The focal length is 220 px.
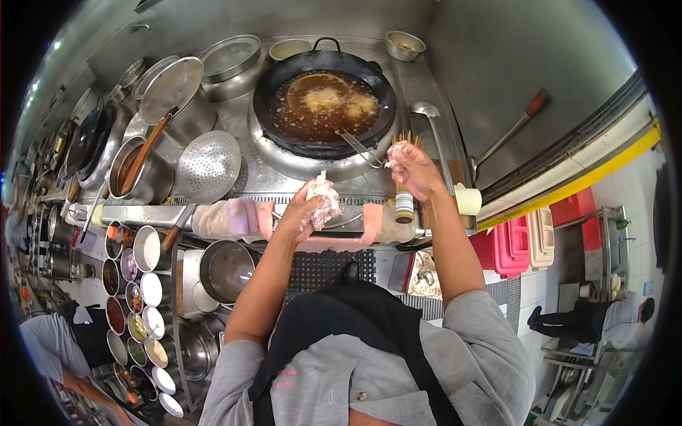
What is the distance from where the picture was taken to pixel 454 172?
653 mm

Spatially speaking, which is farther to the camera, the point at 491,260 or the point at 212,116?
the point at 491,260

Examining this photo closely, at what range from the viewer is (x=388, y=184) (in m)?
0.70

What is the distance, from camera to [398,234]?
0.63 meters

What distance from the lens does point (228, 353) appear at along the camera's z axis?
0.915 feet

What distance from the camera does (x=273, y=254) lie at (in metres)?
0.41

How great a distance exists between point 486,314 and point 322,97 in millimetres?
713

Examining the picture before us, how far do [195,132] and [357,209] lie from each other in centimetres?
68.3

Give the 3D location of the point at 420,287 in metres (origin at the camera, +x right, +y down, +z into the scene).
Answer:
(0.419, 0.349, 0.998)

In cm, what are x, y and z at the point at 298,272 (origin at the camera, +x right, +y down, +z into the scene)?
(-23.6, 33.3, 128.9)

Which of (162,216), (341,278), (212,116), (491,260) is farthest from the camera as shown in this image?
(341,278)

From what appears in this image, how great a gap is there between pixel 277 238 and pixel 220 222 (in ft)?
0.96

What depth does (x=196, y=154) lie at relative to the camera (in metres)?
0.63

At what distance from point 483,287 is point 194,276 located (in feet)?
4.47

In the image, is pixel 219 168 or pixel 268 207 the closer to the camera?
pixel 268 207

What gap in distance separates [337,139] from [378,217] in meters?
0.25

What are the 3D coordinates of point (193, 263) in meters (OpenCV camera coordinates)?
(-0.863, 0.271, 1.084)

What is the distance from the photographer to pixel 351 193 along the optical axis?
2.273 feet

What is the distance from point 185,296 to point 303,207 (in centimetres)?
115.8

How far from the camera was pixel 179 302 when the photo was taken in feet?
3.71

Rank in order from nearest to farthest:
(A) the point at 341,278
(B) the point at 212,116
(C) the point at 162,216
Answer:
(C) the point at 162,216 → (B) the point at 212,116 → (A) the point at 341,278

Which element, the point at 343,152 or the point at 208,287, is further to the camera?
the point at 208,287

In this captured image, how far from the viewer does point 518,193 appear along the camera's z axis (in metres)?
0.45
